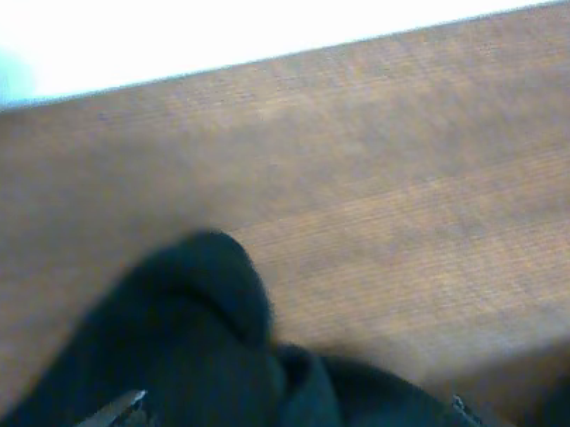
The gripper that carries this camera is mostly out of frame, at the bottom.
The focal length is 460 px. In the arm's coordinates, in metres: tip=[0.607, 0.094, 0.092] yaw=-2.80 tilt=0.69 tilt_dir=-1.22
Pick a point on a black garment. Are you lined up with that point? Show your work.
Black garment: pixel (294, 426)
Spot straight below the gripper: (297, 396)
Offset right in the picture ≈ -0.001 m
Offset up in the picture ≈ -0.010 m
Picture right, in the arm's axes = (cos(yaw), sin(yaw)) = (cos(-2.80), sin(-2.80)) = (-0.942, -0.335)
Picture up, in the arm's axes = (-sin(yaw), cos(yaw)) = (0.335, -0.942)
Move = offset right × picture right + offset up × picture up = -0.001 × (-0.942, -0.335) + (-0.010) × (0.335, -0.942) = (-0.002, 0.010) m
Goal = tip + move = (0.607, 0.094) + (-0.002, 0.010) = (0.605, 0.104) m
Distance to move = √((-0.002)² + 0.010²) = 0.010 m
Lined up (within 0.02 m)? 0.010 < 0.02, so yes
